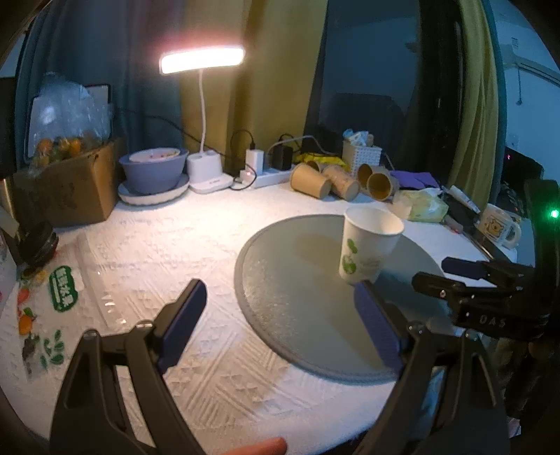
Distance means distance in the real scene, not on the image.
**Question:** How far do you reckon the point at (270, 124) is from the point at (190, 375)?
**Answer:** About 567 mm apart.

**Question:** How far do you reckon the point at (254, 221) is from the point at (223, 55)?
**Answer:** About 316 mm apart.

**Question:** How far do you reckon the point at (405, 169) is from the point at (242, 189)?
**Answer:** About 1091 mm apart.

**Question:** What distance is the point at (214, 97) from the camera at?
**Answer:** Its depth is about 424 mm.

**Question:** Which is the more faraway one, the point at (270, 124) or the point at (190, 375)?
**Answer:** Probably the point at (270, 124).

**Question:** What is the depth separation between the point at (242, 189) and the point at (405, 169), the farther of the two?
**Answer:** Close to 620 mm.

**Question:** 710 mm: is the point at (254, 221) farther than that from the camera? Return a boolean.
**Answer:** false

